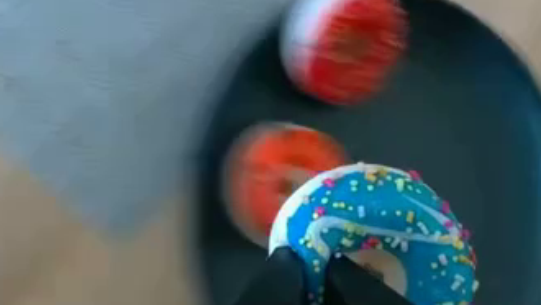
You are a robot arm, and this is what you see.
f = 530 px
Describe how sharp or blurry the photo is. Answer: Much of the photo is blurred, while the item nearest the camera is noticeably sharper.
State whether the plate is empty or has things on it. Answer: The plate has things on it.
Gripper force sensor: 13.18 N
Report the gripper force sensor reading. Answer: 13.18 N
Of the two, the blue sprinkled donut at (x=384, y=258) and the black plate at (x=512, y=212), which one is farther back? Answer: black plate
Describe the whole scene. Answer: A blue-iced donut with colourful sprinkles and a pale swirl is near the dark gripper at the bottom of the view. Behind it, two blurry red and white round items sit on a dark plate. The plate is on a light tan surface, with a grey-blue area at the upper left.
